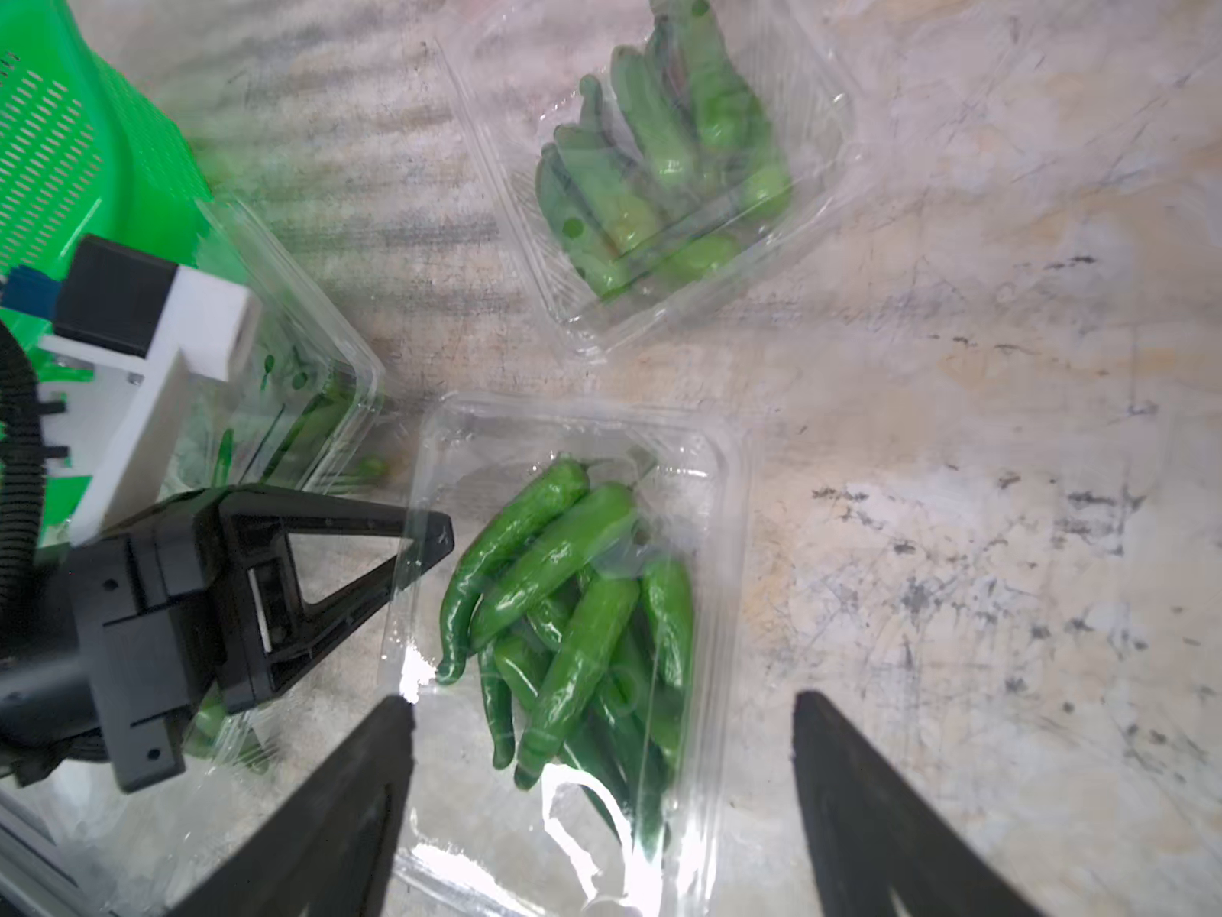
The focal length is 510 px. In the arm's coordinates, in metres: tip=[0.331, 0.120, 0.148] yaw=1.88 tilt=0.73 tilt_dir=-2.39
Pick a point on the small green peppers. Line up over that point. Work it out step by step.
Small green peppers: pixel (586, 655)
Where the gripper would land: (718, 624)
Error right in the picture ~ -0.045 m
Error up in the picture ~ -0.009 m
Picture right, in the arm's axes = (cos(yaw), sin(yaw)) = (cos(1.88), sin(1.88)) = (-0.304, 0.953)
Picture up, in the arm's axes = (-sin(yaw), cos(yaw)) = (-0.953, -0.304)
Move = error right * picture right + error up * picture up = -0.045 * (-0.304, 0.953) + (-0.009) * (-0.953, -0.304) = (0.022, -0.040) m
Target = tip + move = (0.331, 0.120) + (0.022, -0.040) = (0.353, 0.080) m
Distance to move = sqrt(0.022**2 + (-0.040)**2) = 0.046 m
Lined up to begin with (within 0.02 m)? 0.046 >= 0.02, so no
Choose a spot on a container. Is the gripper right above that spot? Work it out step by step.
Container: pixel (718, 476)
Where the gripper would land: (718, 624)
Error right in the picture ~ 0.002 m
Error up in the picture ~ 0.060 m
Picture right, in the arm's axes = (cos(yaw), sin(yaw)) = (cos(1.88), sin(1.88)) = (-0.304, 0.953)
Picture up, in the arm's axes = (-sin(yaw), cos(yaw)) = (-0.953, -0.304)
Move = error right * picture right + error up * picture up = 0.002 * (-0.304, 0.953) + 0.060 * (-0.953, -0.304) = (-0.058, -0.016) m
Target = tip + move = (0.331, 0.120) + (-0.058, -0.016) = (0.273, 0.104) m
Distance to move = sqrt((-0.058)**2 + (-0.016)**2) = 0.060 m
Lined up (within 0.02 m)? 0.060 >= 0.02, so no
